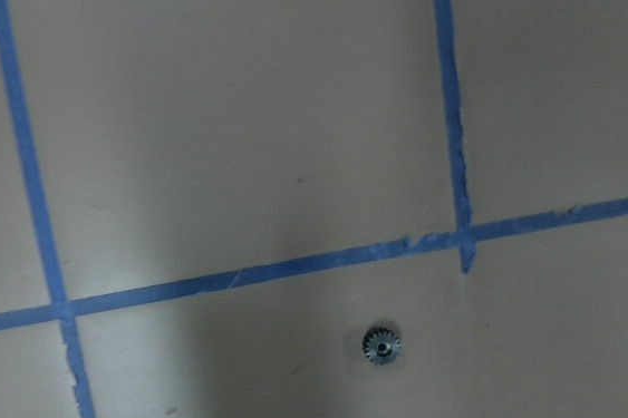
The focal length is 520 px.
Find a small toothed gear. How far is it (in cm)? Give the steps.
Location: (380, 342)
Endpoints: (366, 332), (394, 359)
Apparent size = sqrt((394 - 366)**2 + (359 - 332)**2) = 39 px
Physical size ~ 2.5 cm
Depth = focal length * physical size / apparent size = 520 * 2.5 / 39 = 33.3 cm
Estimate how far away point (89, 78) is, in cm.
29.2
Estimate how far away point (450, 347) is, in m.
0.318
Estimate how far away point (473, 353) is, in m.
0.319
